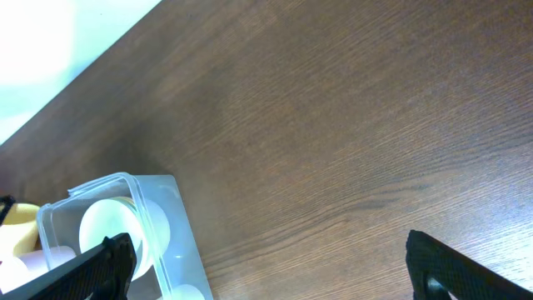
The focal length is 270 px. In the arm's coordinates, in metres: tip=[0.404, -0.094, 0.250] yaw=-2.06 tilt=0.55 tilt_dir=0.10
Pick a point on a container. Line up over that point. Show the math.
Container: pixel (175, 279)
Where the gripper would land: (332, 181)
Gap right in the picture ≈ -0.183 m
Gap up in the picture ≈ -0.121 m
Picture right, in the arm's axes = (cos(yaw), sin(yaw)) = (cos(-2.06), sin(-2.06)) = (-0.470, -0.883)
Picture up, in the arm's axes = (-sin(yaw), cos(yaw)) = (0.883, -0.470)
Move = gap right × picture right + gap up × picture up = -0.183 × (-0.470, -0.883) + (-0.121) × (0.883, -0.470) = (-0.021, 0.218) m
Goal = tip + move = (0.404, -0.094) + (-0.021, 0.218) = (0.383, 0.124) m
Distance to move = √((-0.021)² + 0.218²) = 0.219 m
Lined up before moving (within 0.02 m)? 0.219 ≥ 0.02, so no
